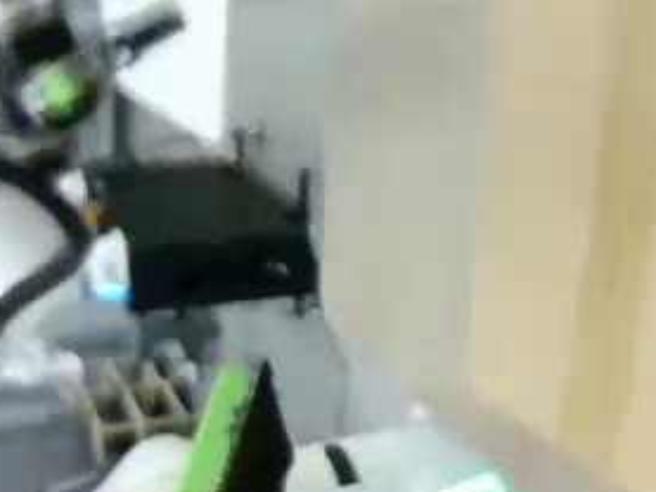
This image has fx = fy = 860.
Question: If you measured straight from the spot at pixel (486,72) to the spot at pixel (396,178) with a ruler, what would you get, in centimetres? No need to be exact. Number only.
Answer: 17

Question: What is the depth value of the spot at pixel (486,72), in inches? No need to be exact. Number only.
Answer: 26

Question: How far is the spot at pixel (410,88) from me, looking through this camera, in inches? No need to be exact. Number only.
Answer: 31

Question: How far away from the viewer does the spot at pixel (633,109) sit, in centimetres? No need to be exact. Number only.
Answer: 41

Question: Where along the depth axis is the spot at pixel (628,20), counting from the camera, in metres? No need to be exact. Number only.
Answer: 0.41

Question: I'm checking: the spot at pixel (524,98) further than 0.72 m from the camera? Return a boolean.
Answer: False

